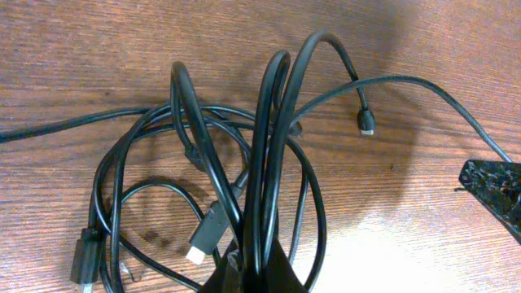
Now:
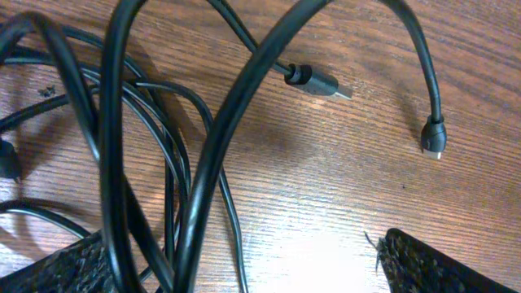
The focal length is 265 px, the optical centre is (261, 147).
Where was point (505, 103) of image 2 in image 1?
[356, 148]
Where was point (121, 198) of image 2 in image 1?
on the gripper
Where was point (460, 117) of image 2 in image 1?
[322, 169]
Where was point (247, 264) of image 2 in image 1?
out of view
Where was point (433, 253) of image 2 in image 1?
on the gripper
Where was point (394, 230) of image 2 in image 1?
on the gripper
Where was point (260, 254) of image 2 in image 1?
out of view
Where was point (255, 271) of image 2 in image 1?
out of view
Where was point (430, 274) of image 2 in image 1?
on the gripper
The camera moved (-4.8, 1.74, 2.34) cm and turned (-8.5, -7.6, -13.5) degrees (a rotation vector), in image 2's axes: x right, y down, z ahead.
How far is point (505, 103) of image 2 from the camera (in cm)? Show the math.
Match in image 1: (356, 148)
Lens distortion: small
Without the rotation = (356, 148) rotated by (8.5, 7.6, 13.5) degrees = (400, 136)
Parallax in x = 400 − 505 = -105 px
Pixels from centre = 400 − 261 = 139 px
Depth = (focal length × move right − pixels from centre × move ahead) ÷ parallax = (265 × (-4.8) − 139 × 2.34) ÷ (-105) = (-1272 − 325.26) ÷ (-105) = -1597.26 ÷ (-105) = 15.2 cm
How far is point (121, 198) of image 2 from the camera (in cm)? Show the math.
Match in image 1: it moves with the camera, so can't triangulate
Estimated depth ≈ 5.9 cm
